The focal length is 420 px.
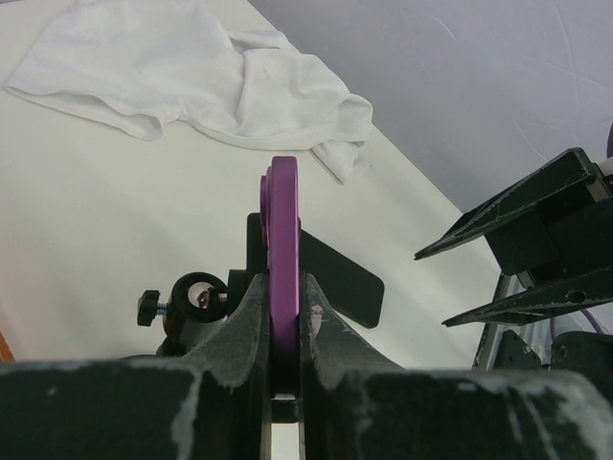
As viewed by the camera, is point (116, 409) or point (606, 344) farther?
point (606, 344)

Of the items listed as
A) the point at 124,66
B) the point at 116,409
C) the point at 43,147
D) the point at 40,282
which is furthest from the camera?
the point at 124,66

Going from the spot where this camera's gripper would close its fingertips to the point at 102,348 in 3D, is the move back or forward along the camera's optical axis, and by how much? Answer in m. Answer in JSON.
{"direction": "forward", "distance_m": 0.185}

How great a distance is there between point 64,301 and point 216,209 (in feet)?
0.59

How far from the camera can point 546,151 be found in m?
0.66

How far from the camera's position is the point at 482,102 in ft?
2.17

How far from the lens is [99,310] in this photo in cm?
34.6

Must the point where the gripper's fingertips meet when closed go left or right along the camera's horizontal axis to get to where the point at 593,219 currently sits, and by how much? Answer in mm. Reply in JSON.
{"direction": "right", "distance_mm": 193}

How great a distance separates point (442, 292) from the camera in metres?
0.59

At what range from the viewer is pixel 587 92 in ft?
1.93

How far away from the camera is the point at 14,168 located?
365 mm

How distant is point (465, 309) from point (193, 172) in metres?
0.42

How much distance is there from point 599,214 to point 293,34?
0.63m

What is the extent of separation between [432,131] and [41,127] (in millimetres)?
587

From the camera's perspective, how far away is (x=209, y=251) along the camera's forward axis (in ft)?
1.40

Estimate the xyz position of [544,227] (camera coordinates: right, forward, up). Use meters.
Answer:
(0.169, 0.299, 0.002)

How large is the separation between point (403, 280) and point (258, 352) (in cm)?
50.0

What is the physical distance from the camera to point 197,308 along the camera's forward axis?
24.0cm

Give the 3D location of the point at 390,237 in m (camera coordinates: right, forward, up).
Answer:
(0.117, 0.585, -0.010)

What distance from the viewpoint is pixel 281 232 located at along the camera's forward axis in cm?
11.3

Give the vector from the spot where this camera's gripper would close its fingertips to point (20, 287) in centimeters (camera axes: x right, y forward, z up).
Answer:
(-22.4, 17.4, -2.8)

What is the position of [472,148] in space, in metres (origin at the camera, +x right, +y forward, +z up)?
(0.280, 0.708, 0.138)

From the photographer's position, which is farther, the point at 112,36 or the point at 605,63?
the point at 605,63

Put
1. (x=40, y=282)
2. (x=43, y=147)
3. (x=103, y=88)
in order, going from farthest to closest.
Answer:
(x=103, y=88) > (x=43, y=147) > (x=40, y=282)

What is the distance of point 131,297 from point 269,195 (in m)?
0.29

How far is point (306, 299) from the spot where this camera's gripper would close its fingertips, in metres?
0.04

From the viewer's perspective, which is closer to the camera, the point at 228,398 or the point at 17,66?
the point at 228,398
